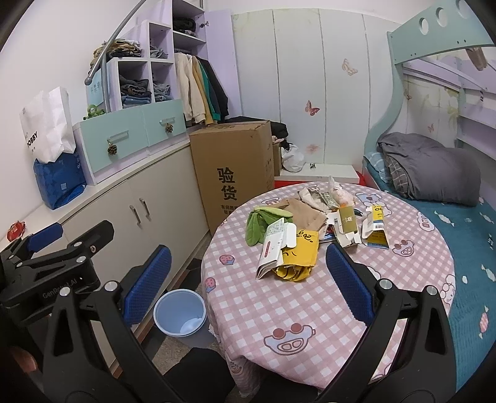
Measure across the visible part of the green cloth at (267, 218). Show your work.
Real size ≈ 9.1 cm
Edge pixels: (245, 235), (281, 209)
Size in pixels = √((281 − 245)² + (235 − 209)²) = 44 px
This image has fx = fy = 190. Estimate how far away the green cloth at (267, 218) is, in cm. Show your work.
Depth = focal length × real size ÷ size in pixels = 190 × 9.1 ÷ 44 = 39.3 cm
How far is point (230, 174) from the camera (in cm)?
111.7
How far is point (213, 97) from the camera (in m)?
1.20
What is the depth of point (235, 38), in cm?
128.3
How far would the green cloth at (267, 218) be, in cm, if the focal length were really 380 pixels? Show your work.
Depth = focal length × real size ÷ size in pixels = 380 × 9.1 ÷ 44 = 78.6 cm
